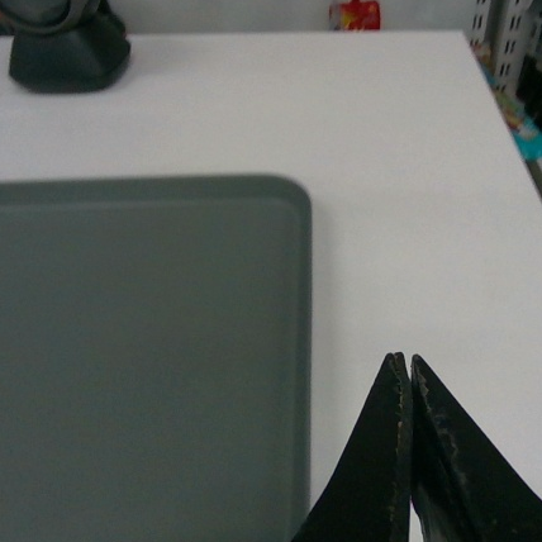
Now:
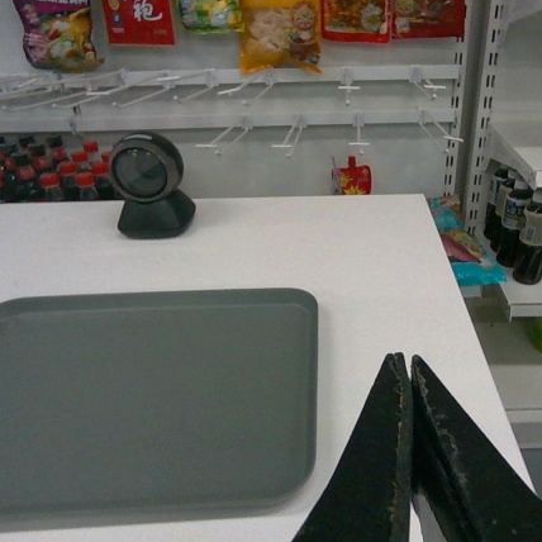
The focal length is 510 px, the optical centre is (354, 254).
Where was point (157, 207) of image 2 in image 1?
[65, 42]
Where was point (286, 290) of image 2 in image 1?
[265, 178]
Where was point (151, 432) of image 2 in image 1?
[25, 438]
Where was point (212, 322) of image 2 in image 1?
[144, 230]
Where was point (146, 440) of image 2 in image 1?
[15, 454]
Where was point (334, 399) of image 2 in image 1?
[342, 375]
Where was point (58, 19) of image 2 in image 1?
out of view
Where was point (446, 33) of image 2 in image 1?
out of view
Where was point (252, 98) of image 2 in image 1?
out of view
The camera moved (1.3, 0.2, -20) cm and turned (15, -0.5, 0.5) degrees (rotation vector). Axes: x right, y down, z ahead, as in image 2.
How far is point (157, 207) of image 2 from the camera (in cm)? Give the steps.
Match in image 1: (65, 42)
Lens distortion: small
Without the rotation = (65, 42) rotated by (-15, 0.5, -0.5) degrees = (89, 189)
Disparity in x = 89 − 157 = -68 px
Pixels from centre = 89 − 354 = -265 px
Depth = (focal length × move right − pixels from centre × move ahead) / disparity = (510 × 1.3 − (-265) × (-20)) / (-68) = (663 − 5300) / (-68) = -4637 / (-68) = 68.2 cm
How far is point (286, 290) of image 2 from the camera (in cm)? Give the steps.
Match in image 1: (265, 178)
Lens distortion: small
Without the rotation = (265, 178) rotated by (-15, 0.5, -0.5) degrees = (270, 313)
Disparity in y = 313 − 290 = 23 px
Pixels from centre = 313 − 254 = 59 px
Depth = (focal length × move down − pixels from centre × move ahead) / disparity = (510 × 0.2 − 59 × (-20)) / 23 = (102 − (-1180)) / 23 = 1282 / 23 = 55.7 cm
